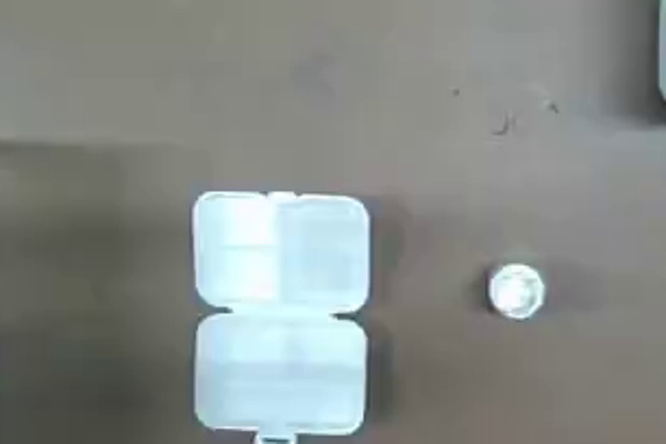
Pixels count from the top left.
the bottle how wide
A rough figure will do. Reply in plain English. I'd estimate 3 centimeters.
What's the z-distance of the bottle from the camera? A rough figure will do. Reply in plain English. About 51 centimeters from the camera.
